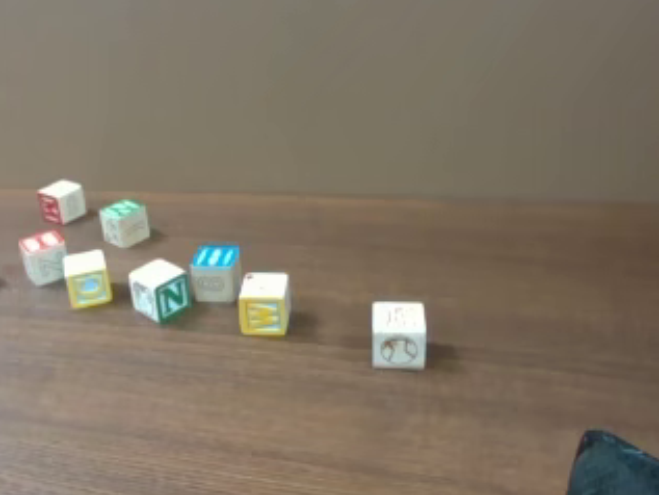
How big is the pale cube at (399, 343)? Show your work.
Physical size ≈ 3.8 cm
Edge pixels: (399, 302), (399, 367)
Size in pixels = 367 - 302 = 65 px
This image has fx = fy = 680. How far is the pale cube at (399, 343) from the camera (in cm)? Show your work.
Depth = focal length * physical size / size in pixels = 680 * 3.8 / 65 = 39.8 cm
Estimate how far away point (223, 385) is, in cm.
40.0
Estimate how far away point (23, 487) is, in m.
0.342
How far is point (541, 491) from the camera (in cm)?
31.2
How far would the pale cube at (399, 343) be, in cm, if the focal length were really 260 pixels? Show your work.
Depth = focal length * physical size / size in pixels = 260 * 3.8 / 65 = 15.2 cm
